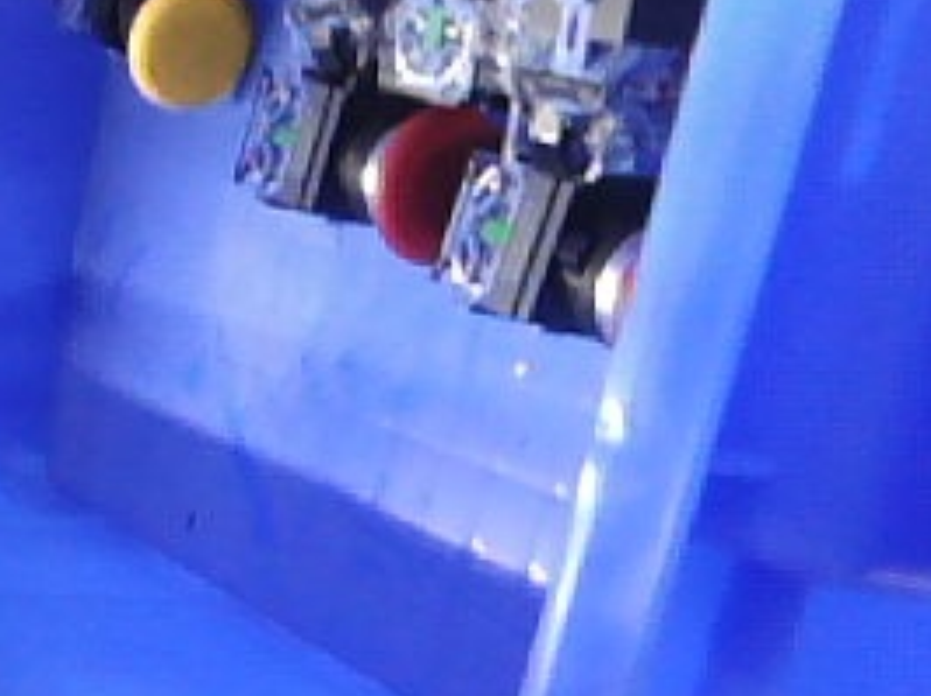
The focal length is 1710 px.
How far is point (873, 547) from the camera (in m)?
0.189
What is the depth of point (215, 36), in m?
0.508
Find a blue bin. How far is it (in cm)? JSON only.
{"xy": [155, 557], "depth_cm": 54.7}
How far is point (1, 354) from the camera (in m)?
0.600
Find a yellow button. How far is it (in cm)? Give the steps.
Pixel: (194, 26)
Edge pixels: (127, 41), (253, 41)
Size in the image = 253 - 127 = 126 px
Physical size ~ 3.7 cm
Depth = focal length * physical size / size in the image = 1710 * 3.7 / 126 = 50.2 cm
